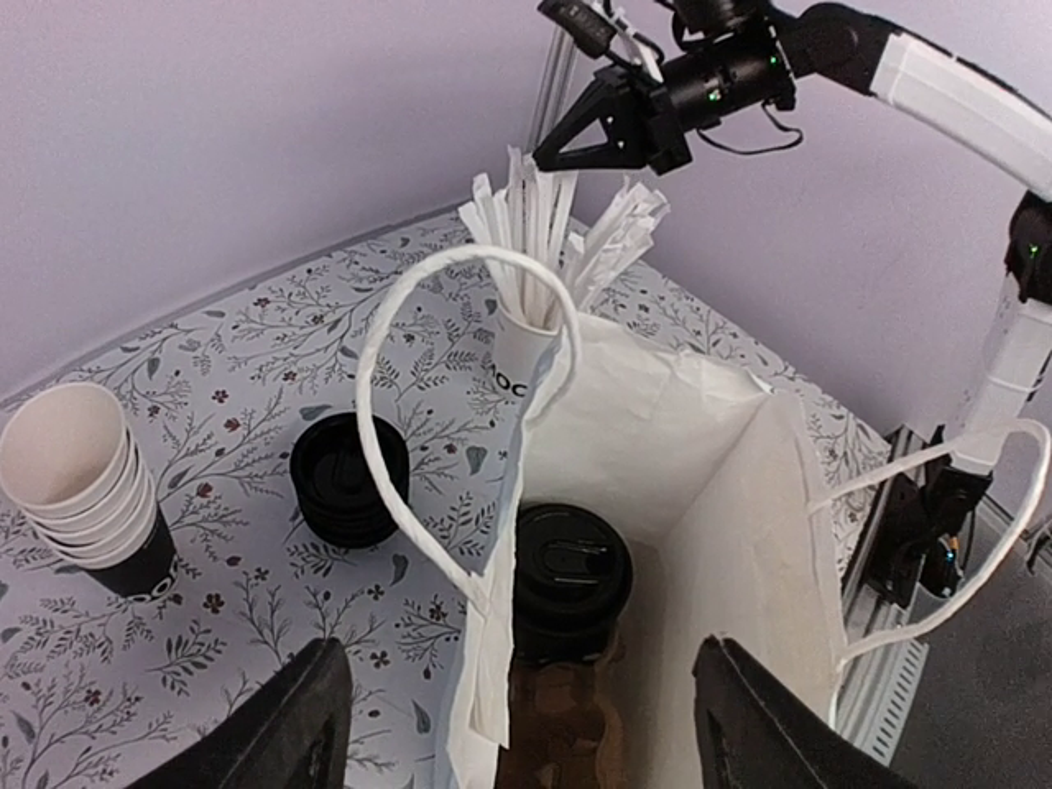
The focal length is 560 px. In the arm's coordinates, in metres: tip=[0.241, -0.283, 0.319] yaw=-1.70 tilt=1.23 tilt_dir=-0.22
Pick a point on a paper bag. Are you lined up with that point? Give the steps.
Paper bag: pixel (715, 469)
Where the gripper would land if lowered straight down: (473, 724)
Gap right in the image ≈ 0.144 m
Gap up in the image ≈ 0.153 m
Image right, in the arm's axes = (cos(yaw), sin(yaw)) = (cos(-1.70), sin(-1.70)) = (-0.129, -0.992)
Image up, in the arm's axes = (-sin(yaw), cos(yaw)) = (0.992, -0.129)
Move = gap right × image right + gap up × image up = 0.144 × (-0.129, -0.992) + 0.153 × (0.992, -0.129) = (0.133, -0.163) m
New position = tip + move = (0.241, -0.283) + (0.133, -0.163) = (0.374, -0.446) m
Length of the move = √(0.133² + (-0.163)²) = 0.210 m
Lined up (within 0.02 m)? 0.210 ≥ 0.02, so no
